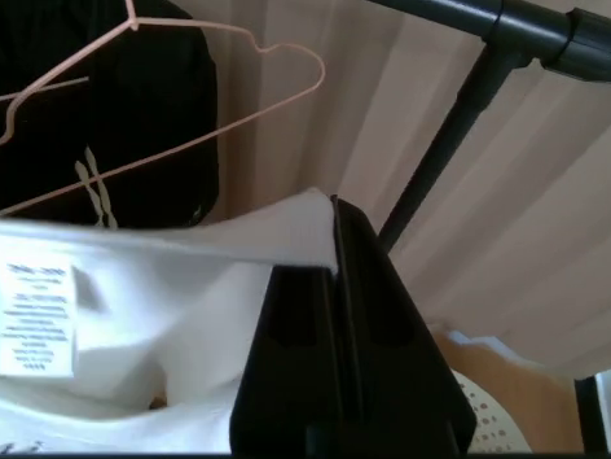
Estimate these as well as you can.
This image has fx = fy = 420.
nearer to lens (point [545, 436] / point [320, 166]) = point [320, 166]
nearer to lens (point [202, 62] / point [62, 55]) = point [62, 55]
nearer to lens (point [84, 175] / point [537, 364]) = point [84, 175]
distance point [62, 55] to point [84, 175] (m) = 0.135
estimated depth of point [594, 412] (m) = 1.274
